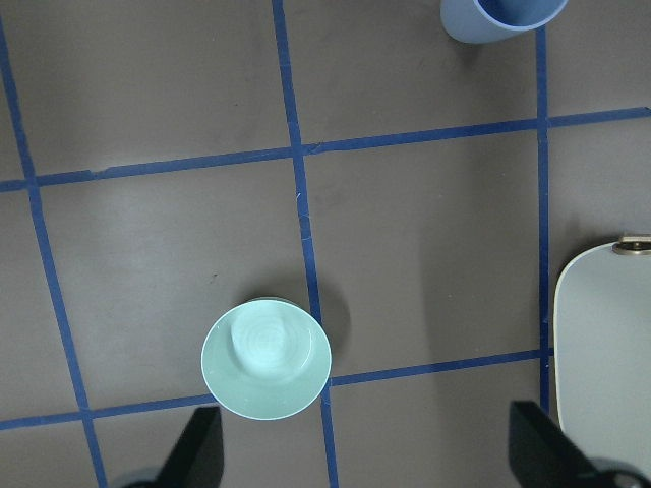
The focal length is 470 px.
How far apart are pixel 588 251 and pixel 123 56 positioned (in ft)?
1.543

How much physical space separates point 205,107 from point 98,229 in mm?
153

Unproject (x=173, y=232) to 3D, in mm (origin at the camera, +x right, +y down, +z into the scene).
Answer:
(-150, -8, 445)

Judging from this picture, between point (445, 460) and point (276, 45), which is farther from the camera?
point (445, 460)

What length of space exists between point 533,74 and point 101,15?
0.390m

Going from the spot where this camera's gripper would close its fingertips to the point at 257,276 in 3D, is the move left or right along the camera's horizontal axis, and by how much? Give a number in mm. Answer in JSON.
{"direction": "left", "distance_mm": 83}

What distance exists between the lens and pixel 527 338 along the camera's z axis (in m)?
0.492

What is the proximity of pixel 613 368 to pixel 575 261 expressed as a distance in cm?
13.2

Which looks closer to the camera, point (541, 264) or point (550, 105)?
point (550, 105)

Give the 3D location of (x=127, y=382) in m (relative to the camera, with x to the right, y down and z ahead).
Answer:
(-0.205, 0.143, 0.472)

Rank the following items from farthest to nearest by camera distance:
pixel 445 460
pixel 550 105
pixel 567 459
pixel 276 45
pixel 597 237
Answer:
1. pixel 445 460
2. pixel 597 237
3. pixel 550 105
4. pixel 276 45
5. pixel 567 459

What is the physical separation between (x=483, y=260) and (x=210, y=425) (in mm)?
389

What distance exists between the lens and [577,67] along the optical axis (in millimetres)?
439

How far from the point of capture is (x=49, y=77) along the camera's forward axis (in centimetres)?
41.0

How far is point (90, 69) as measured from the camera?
1.348 ft

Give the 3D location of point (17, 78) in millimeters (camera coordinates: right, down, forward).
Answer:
(-275, -142, 408)

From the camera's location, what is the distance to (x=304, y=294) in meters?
0.466

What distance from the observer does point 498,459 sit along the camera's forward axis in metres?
0.521

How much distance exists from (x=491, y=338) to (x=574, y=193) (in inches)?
6.57

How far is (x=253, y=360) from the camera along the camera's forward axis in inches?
18.65

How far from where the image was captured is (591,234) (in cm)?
47.4

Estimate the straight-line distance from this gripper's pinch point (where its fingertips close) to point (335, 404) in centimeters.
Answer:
35.1

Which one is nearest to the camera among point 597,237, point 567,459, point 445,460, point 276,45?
point 567,459

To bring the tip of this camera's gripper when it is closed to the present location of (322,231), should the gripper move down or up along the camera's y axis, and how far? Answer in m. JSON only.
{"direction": "up", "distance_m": 0.069}

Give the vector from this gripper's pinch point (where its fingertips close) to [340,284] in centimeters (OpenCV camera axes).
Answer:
(-0.2, -1.7, 30.7)

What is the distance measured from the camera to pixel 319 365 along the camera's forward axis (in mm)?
453

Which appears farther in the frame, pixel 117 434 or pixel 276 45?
pixel 117 434
